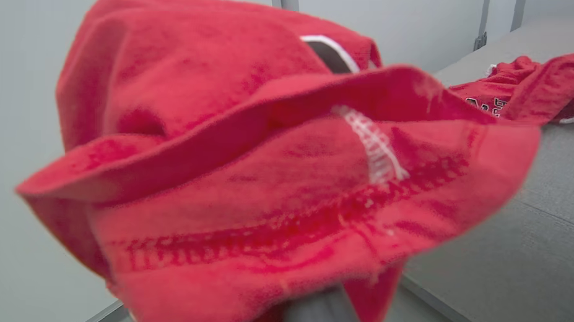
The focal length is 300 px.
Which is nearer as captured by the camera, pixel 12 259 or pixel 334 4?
pixel 12 259

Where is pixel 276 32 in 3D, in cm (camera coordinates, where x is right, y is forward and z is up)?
(-0.3, 8.1, 3.5)

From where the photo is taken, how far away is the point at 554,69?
413mm

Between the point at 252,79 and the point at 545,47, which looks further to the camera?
the point at 545,47

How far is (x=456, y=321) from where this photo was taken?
1.670 ft

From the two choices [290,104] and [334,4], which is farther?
[334,4]

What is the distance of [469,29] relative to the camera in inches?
51.10

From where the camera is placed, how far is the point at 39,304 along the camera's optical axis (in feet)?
1.754

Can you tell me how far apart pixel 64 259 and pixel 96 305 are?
0.142 m

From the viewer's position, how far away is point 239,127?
66mm

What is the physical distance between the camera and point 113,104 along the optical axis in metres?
0.077

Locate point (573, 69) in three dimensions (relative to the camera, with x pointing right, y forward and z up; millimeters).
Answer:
(373, 404, 120)

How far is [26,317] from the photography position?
525mm

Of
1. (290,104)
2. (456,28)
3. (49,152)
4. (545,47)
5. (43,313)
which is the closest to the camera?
(290,104)

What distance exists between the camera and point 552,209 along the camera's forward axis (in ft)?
1.175

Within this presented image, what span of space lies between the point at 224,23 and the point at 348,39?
0.141 ft

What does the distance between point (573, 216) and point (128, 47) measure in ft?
1.490

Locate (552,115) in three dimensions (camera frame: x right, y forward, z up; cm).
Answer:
(34.4, 40.8, 6.0)

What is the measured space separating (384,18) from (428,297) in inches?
29.79

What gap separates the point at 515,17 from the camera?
4.013 feet

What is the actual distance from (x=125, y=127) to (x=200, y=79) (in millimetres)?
24

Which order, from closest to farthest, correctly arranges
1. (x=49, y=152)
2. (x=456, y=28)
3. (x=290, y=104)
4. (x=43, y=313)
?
(x=290, y=104) < (x=49, y=152) < (x=43, y=313) < (x=456, y=28)

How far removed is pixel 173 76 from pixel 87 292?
70.3 cm
